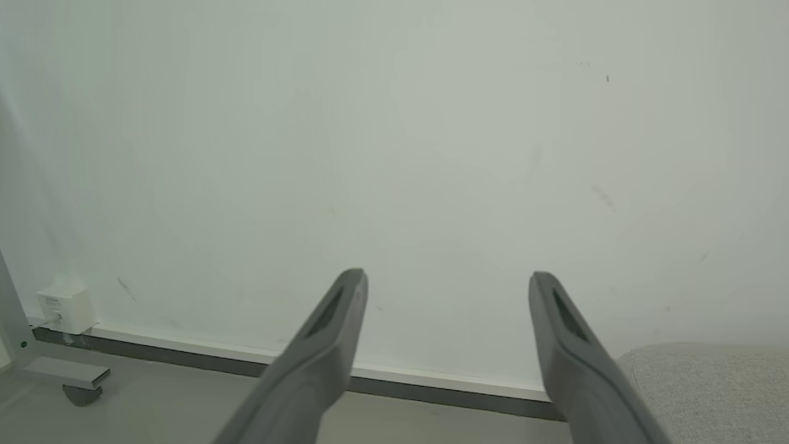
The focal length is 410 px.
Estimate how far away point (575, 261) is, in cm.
65.6
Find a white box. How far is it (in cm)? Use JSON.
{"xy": [62, 298], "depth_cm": 81.1}
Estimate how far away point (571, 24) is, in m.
0.531
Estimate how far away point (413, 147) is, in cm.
62.7
